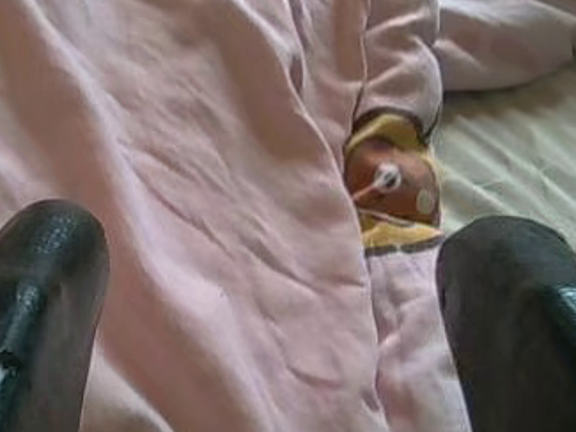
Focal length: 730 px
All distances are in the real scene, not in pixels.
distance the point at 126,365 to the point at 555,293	0.14 m
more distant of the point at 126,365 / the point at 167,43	The point at 167,43
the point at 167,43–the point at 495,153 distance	0.18 m
